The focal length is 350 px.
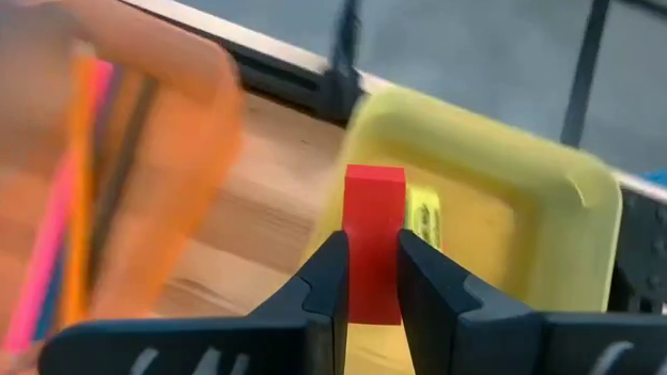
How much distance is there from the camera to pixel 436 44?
121.1 centimetres

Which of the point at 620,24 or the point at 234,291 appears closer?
the point at 234,291

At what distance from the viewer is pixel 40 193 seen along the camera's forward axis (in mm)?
204

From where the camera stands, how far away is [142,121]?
0.219 meters

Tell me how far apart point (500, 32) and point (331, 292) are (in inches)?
57.40

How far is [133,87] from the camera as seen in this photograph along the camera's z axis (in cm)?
22.3

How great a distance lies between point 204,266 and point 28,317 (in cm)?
9.3

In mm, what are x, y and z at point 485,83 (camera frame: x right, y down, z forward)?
(528, -359, 1185)

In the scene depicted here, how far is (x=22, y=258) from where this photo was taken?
19.7 centimetres

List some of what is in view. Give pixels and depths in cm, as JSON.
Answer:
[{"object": "red eraser", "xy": [374, 241], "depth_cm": 10.2}]

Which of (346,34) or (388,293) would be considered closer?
(388,293)

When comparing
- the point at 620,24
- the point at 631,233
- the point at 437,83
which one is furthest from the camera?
the point at 620,24

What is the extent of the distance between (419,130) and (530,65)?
1.295 meters

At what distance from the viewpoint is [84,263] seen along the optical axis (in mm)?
197

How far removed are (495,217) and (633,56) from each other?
5.120 feet

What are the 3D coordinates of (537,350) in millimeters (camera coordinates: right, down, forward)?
(23, 19, 39)

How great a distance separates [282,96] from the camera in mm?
222

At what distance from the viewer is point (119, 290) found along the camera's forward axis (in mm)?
197
